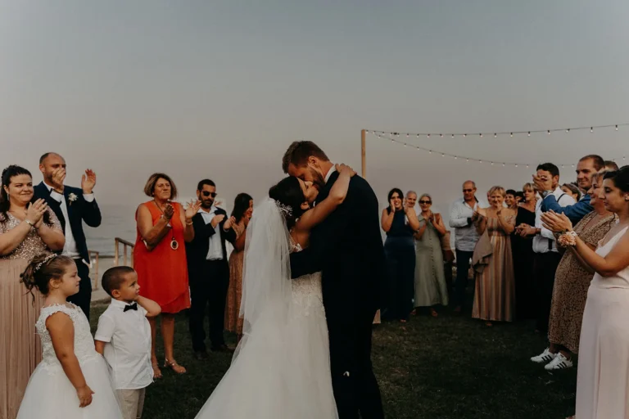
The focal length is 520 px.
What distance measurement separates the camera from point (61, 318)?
2.63 m

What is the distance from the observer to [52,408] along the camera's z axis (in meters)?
2.55

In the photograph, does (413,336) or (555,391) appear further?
(413,336)

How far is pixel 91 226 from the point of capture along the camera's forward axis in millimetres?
4344

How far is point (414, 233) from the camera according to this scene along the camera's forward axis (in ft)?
25.1

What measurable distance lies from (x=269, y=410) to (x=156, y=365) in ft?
7.35

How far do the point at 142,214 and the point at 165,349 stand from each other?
1280 mm

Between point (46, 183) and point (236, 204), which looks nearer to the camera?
point (46, 183)

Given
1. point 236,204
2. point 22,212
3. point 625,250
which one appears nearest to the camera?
point 625,250

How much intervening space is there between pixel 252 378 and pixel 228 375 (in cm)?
15

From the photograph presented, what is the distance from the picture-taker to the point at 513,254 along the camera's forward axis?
7.13 metres

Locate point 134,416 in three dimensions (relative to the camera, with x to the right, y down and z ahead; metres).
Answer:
(-1.11, 1.28, 3.18)

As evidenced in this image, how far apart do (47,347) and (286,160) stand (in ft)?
5.46

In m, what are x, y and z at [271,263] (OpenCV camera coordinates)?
(-0.25, 0.31, 2.95)

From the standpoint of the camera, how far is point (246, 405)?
276 centimetres

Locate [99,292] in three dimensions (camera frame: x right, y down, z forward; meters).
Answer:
(-4.27, 1.65, 10.25)

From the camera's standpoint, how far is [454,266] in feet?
38.8

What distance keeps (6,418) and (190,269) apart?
87.6 inches

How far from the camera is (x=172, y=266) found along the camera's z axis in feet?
15.1

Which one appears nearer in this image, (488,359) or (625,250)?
(625,250)

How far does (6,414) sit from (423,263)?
18.3ft

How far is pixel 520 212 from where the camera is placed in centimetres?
688

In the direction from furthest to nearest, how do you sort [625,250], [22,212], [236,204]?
[236,204], [22,212], [625,250]
